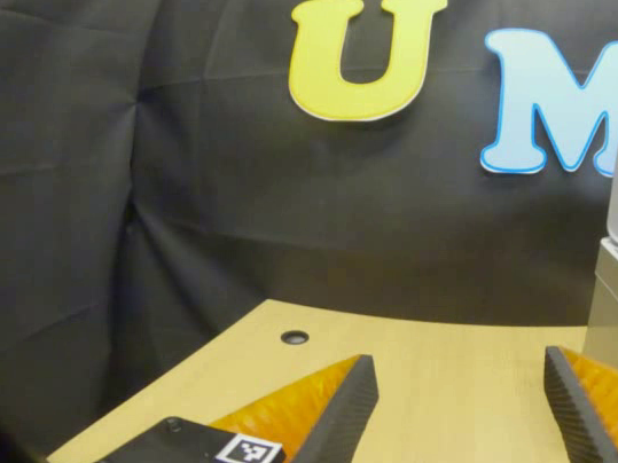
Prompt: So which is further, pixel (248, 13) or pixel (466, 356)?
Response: Pixel (248, 13).

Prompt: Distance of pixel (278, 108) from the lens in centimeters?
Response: Roughly 82.1 centimeters.

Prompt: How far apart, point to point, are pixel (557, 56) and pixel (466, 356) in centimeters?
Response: Roughly 72.4 centimeters.

